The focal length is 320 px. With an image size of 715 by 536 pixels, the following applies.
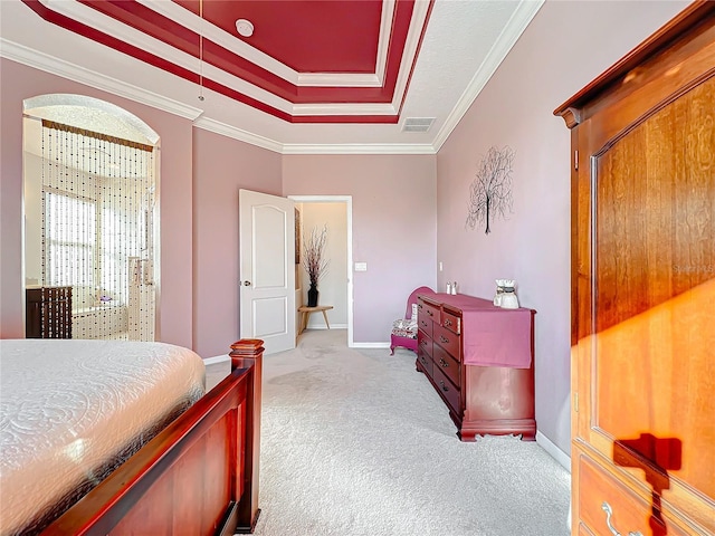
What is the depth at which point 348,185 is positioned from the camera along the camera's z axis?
4539 millimetres

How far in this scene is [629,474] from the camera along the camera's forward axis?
2.42ft

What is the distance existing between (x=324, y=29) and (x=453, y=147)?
1.88 meters

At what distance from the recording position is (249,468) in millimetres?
1351

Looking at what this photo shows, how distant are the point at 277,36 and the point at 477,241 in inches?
101

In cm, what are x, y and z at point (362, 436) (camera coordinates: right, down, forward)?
(3, 114, 215)

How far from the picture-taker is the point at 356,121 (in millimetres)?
3818

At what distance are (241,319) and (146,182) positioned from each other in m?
1.93

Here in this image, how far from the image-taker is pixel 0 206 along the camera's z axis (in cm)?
234

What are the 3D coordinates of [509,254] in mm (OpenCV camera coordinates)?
(1149, -105, 2395)

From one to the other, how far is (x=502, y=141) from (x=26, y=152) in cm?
546

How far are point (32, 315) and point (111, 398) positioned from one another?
9.77 feet

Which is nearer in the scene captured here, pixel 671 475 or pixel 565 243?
pixel 671 475

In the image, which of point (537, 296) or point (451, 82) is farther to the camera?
point (451, 82)

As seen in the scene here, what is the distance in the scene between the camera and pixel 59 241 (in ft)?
11.6

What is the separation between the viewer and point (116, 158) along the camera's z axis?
3617 mm

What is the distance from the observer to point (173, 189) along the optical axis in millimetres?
3369

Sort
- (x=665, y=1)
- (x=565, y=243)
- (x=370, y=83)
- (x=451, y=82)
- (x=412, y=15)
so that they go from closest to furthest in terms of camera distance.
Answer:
(x=665, y=1) → (x=565, y=243) → (x=412, y=15) → (x=451, y=82) → (x=370, y=83)

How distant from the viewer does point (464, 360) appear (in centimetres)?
211

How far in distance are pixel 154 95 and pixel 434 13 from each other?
2.72 meters

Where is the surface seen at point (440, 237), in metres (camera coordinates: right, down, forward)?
(1.14, -0.42, 4.35)

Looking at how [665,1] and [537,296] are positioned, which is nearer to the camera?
[665,1]

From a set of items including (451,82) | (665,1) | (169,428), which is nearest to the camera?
(169,428)
